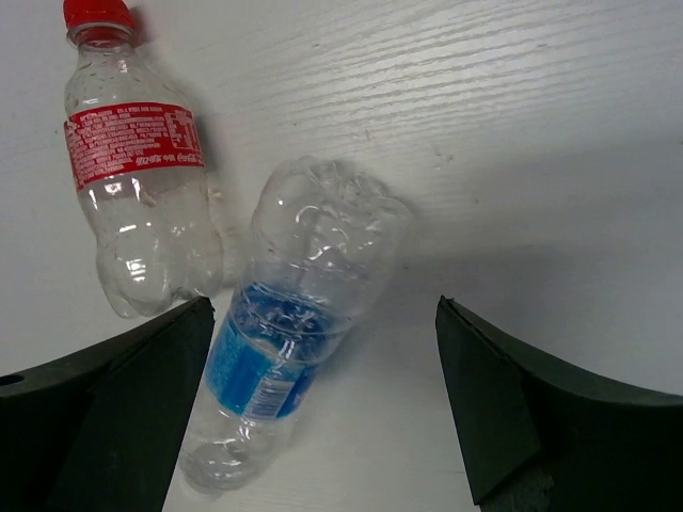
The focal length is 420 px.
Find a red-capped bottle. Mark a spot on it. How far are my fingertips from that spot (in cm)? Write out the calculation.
Where the fingertips would meet: at (324, 309), depth ≈ 14.9 cm
Red-capped bottle: at (131, 132), depth ≈ 18.8 cm
Forward = object depth - fingertip depth = 18.8 - 14.9 = 3.9 cm
Right of the fingertips ≈ -8.9 cm
Down from the fingertips ≈ -7.5 cm
Straight-line distance = sqrt(forward^2 + right^2 + down^2) = sqrt(3.9^2 + (-8.9)^2 + (-7.5)^2) = 12.3 cm
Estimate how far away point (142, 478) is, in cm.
9.7
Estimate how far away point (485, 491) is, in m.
0.101
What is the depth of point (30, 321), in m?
0.321
